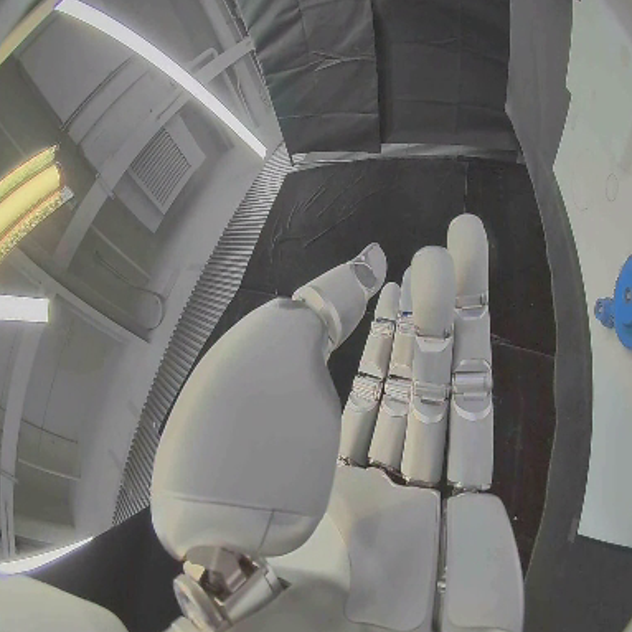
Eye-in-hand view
Measured from the camera, the surface at (492,182) is 3 feet away.
Depth-wise, of the surface at (136,210) and the surface at (174,263), the nearer is the surface at (136,210).
Of the surface at (499,398) and the surface at (172,289), the one nearer the lens is the surface at (499,398).
Weighing the surface at (517,335) against the surface at (182,182) for camera distance, the nearer is the surface at (517,335).
